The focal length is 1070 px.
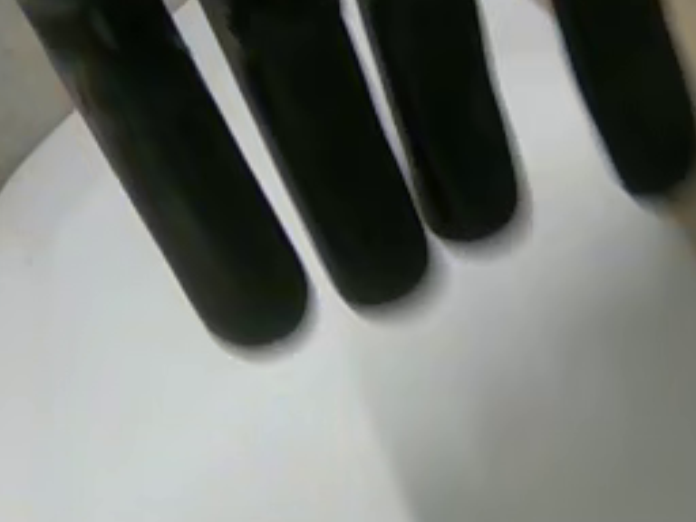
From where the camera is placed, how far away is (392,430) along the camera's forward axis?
0.784ft

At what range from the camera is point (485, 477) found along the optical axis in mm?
205

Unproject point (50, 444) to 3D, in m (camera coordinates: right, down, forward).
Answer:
(-0.099, 0.063, 0.382)

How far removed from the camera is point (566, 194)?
0.246 m

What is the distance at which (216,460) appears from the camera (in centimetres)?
29.0

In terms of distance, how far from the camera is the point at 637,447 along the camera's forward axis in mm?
180

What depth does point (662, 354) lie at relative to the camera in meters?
0.190

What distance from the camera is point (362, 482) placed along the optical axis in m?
0.234

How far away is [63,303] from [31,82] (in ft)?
0.749

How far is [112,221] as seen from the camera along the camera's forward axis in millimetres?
483

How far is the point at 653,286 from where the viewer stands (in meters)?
0.204

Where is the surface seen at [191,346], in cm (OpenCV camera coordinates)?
(-4.7, 2.7, 34.8)

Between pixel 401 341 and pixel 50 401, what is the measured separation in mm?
193

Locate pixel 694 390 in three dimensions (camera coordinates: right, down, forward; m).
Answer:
(0.060, 0.022, 0.178)
